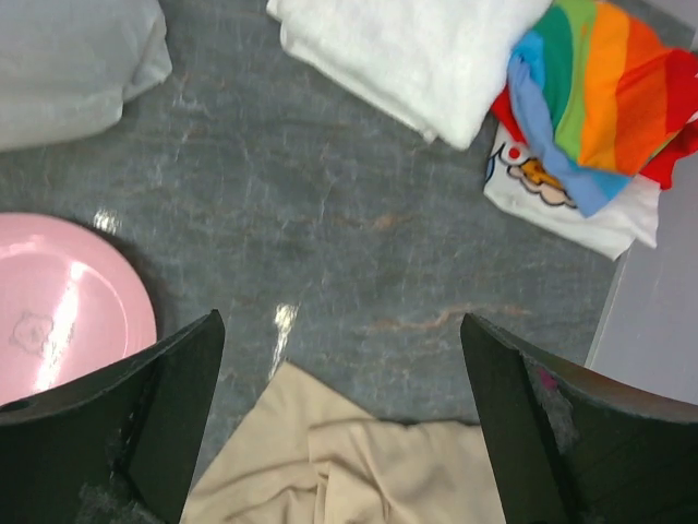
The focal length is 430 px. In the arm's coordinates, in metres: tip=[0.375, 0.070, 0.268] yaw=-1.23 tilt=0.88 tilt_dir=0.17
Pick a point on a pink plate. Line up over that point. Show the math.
Pink plate: at (76, 310)
Where the gripper would land: (289, 285)
Error right in the image ≈ -0.179 m
Error up in the image ≈ -0.018 m
Image right, in the arm's axes = (cos(yaw), sin(yaw)) = (cos(-1.23), sin(-1.23)) = (0.334, -0.942)
Image up, in the arm's axes = (-sin(yaw), cos(yaw)) = (0.942, 0.334)
Move = error right × image right + error up × image up = -0.179 × (0.334, -0.942) + (-0.018) × (0.942, 0.334) = (-0.077, 0.163) m
Goal = tip + move = (0.375, 0.070) + (-0.077, 0.163) = (0.298, 0.233) m
Length of the move = √((-0.077)² + 0.163²) = 0.180 m
Lined up already (within 0.02 m)? 0.180 ≥ 0.02, so no
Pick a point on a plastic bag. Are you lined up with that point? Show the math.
Plastic bag: at (76, 57)
Where the gripper would land: (289, 285)
Error right in the image ≈ -0.149 m
Error up in the image ≈ 0.162 m
Image right, in the arm's axes = (cos(yaw), sin(yaw)) = (cos(-1.23), sin(-1.23)) = (0.334, -0.942)
Image up, in the arm's axes = (-sin(yaw), cos(yaw)) = (0.942, 0.334)
Move = error right × image right + error up × image up = -0.149 × (0.334, -0.942) + 0.162 × (0.942, 0.334) = (0.103, 0.194) m
Goal = tip + move = (0.375, 0.070) + (0.103, 0.194) = (0.478, 0.264) m
Length of the move = √(0.103² + 0.194²) = 0.220 m
Lined up (within 0.02 m)? 0.220 ≥ 0.02, so no
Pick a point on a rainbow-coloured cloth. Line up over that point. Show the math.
Rainbow-coloured cloth: at (618, 90)
Where the gripper would land: (289, 285)
Error right in the image ≈ 0.305 m
Error up in the image ≈ 0.183 m
Image right, in the arm's axes = (cos(yaw), sin(yaw)) = (cos(-1.23), sin(-1.23)) = (0.334, -0.942)
Image up, in the arm's axes = (-sin(yaw), cos(yaw)) = (0.942, 0.334)
Move = error right × image right + error up × image up = 0.305 × (0.334, -0.942) + 0.183 × (0.942, 0.334) = (0.274, -0.226) m
Goal = tip + move = (0.375, 0.070) + (0.274, -0.226) = (0.649, -0.156) m
Length of the move = √(0.274² + (-0.226)²) = 0.355 m
Lined up already (within 0.02 m)? 0.355 ≥ 0.02, so no
